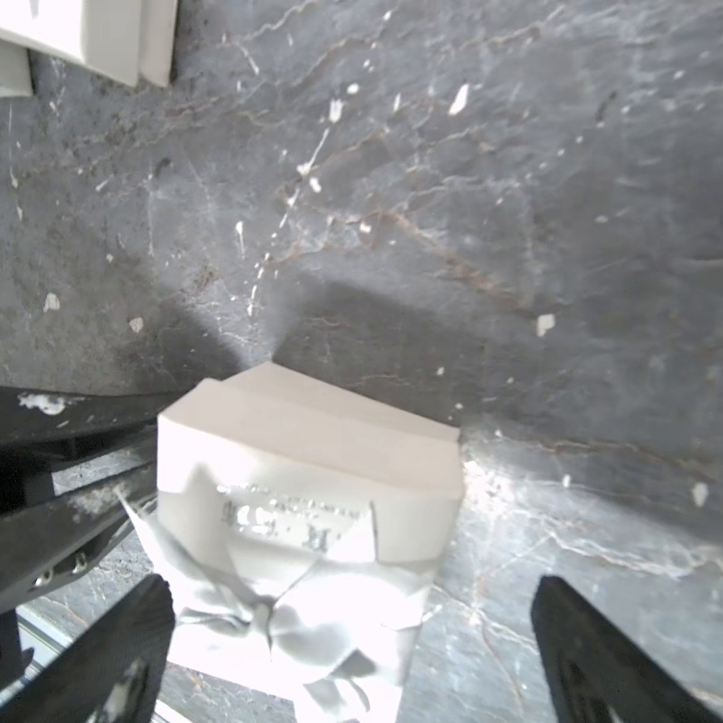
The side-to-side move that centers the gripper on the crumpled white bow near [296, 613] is 2 cm to the left.
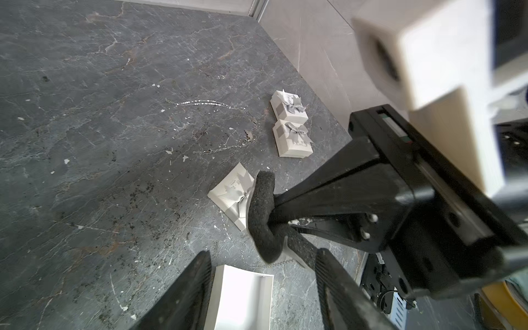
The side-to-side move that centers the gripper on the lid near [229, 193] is 5 cm to the left.
